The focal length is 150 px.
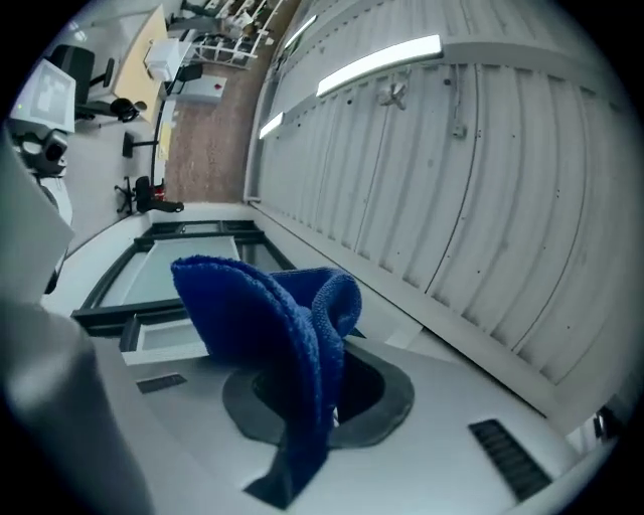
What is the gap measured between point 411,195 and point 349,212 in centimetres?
62.7

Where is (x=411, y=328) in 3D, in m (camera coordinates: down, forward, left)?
(0.421, 0.781, -0.520)

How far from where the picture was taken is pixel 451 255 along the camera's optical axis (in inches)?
31.83

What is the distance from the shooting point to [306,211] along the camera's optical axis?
83.77 inches

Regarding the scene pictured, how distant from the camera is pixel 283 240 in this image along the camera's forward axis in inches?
86.05

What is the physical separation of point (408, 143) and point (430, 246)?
80.7 centimetres

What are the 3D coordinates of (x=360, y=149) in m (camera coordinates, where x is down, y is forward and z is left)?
(-1.050, 1.280, -0.367)

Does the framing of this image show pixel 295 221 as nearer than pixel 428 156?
No

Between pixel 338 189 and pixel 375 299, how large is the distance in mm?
1195

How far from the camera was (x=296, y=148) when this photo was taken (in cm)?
225.5

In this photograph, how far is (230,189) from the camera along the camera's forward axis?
12.446 ft

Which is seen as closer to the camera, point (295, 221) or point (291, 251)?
point (291, 251)

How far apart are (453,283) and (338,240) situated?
44.49 inches

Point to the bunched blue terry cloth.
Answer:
(272,323)

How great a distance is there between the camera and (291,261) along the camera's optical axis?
6.564 ft

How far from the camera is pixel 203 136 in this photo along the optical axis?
270.4 cm

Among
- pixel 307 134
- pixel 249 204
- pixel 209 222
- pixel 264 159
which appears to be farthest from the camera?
pixel 249 204

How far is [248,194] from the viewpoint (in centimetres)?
407.0
